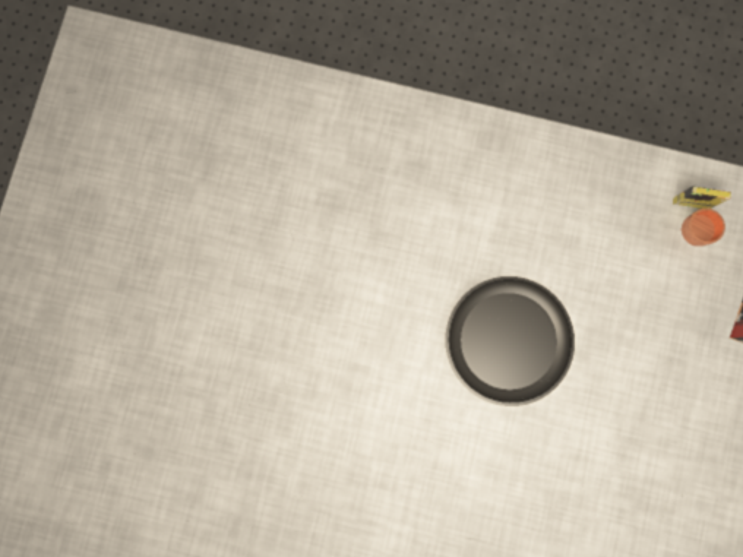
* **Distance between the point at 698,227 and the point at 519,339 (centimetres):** 24 cm
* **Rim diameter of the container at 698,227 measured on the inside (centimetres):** 3 cm
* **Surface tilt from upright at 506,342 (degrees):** 90°
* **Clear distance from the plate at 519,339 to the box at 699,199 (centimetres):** 17 cm
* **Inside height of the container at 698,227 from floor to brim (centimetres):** 2 cm
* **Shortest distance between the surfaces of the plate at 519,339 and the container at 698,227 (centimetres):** 16 cm
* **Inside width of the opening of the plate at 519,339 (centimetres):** 13 cm
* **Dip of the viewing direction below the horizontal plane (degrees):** 82°
